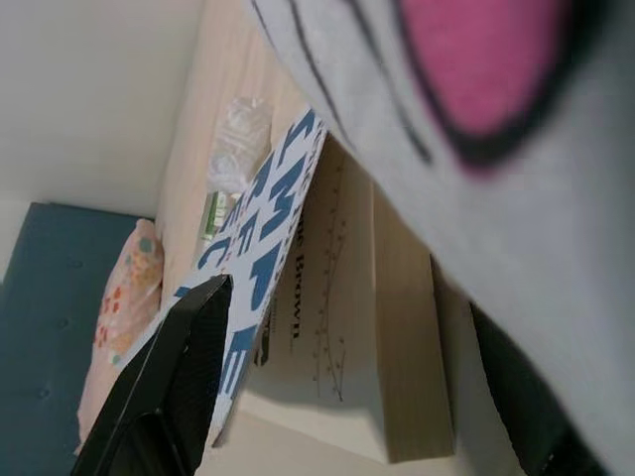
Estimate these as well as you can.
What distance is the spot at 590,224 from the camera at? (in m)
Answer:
Estimated at 0.084 metres.
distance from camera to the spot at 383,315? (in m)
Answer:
Roughly 0.100 metres from the viewpoint.
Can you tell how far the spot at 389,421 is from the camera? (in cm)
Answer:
9.1 centimetres from the camera.
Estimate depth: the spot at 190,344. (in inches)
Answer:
It's 3.2 inches away.
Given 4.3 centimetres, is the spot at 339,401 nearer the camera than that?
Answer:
No
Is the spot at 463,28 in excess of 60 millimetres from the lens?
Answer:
Yes
